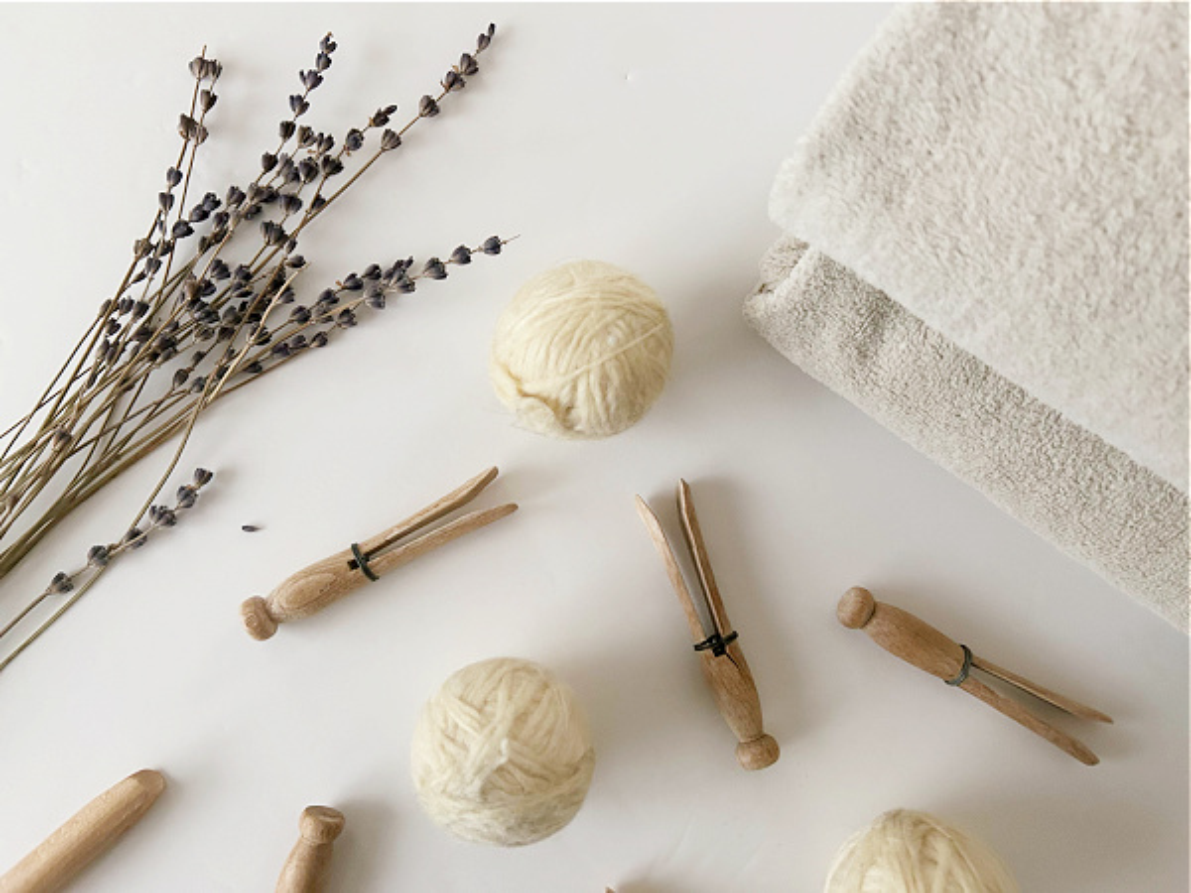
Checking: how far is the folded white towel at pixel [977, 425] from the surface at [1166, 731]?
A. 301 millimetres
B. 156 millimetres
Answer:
B.
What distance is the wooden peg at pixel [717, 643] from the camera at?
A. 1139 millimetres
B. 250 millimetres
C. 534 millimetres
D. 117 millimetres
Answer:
C.
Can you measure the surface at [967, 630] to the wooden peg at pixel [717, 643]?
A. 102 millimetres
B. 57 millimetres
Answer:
A.
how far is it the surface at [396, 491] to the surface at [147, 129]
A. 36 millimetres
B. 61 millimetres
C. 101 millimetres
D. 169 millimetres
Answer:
D.
